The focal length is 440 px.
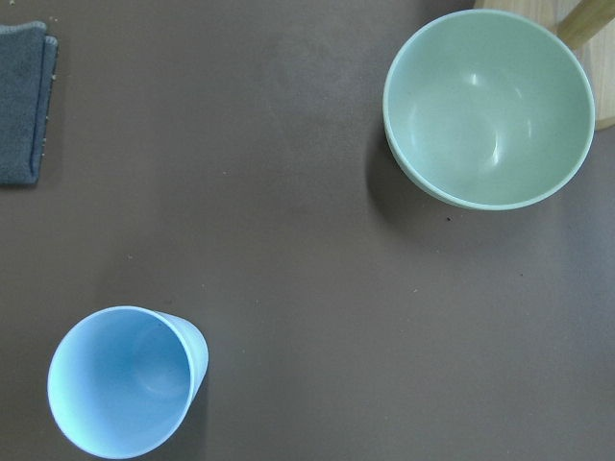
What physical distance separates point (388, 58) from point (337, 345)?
0.223 metres

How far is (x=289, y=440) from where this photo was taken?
12.10 inches

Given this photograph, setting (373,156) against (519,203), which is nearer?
(519,203)

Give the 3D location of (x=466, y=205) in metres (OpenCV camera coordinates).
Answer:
(0.096, -0.015, 0.272)

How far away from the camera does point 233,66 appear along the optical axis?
1.134 feet

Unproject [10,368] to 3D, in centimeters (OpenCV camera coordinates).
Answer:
(-21.2, 9.9, 31.4)

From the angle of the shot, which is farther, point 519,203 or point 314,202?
point 314,202

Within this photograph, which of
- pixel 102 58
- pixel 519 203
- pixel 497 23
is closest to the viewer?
pixel 519 203

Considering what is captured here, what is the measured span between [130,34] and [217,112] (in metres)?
0.096

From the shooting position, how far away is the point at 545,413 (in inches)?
12.23

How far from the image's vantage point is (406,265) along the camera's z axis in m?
0.325

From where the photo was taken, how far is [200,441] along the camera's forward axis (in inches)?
12.11

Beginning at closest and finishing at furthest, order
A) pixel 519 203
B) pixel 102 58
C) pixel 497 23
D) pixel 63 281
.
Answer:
1. pixel 519 203
2. pixel 497 23
3. pixel 63 281
4. pixel 102 58

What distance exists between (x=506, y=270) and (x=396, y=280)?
8.1 cm

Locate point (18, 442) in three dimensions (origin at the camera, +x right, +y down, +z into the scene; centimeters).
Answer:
(-20.2, 14.9, 30.7)

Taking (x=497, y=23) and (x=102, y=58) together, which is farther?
(x=102, y=58)

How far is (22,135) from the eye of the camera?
0.324 metres

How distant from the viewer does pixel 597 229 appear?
12.97 inches

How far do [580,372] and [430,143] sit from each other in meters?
0.196

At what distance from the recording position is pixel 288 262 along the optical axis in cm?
32.5

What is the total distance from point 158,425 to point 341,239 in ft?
0.556

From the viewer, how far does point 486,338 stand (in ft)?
1.042

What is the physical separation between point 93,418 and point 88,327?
0.054m
